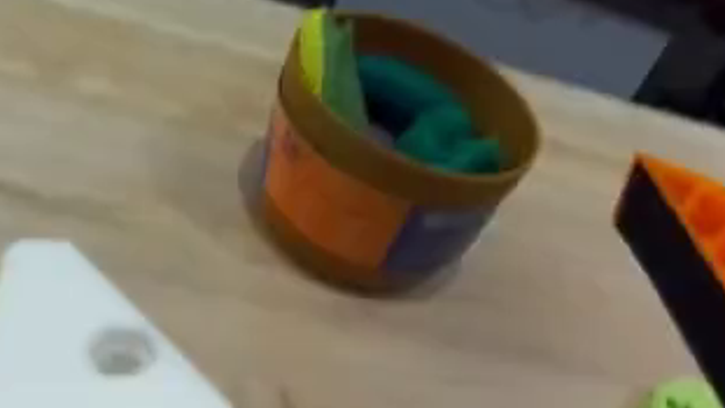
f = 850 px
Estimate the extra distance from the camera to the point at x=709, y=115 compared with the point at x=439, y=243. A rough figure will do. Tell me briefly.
248 centimetres, approximately.
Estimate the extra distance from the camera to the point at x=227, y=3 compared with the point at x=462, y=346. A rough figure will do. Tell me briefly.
17 centimetres, approximately.
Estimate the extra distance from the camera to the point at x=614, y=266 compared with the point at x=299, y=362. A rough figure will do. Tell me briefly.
16 centimetres, approximately.
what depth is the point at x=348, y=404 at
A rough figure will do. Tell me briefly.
Roughly 41 centimetres from the viewpoint.
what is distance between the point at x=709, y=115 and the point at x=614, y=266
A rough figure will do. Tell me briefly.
255 centimetres or so.
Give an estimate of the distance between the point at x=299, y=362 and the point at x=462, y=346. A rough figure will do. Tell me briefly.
Just about 10 centimetres.
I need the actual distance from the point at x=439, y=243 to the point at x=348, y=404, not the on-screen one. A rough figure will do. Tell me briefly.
I'd say 9 centimetres.
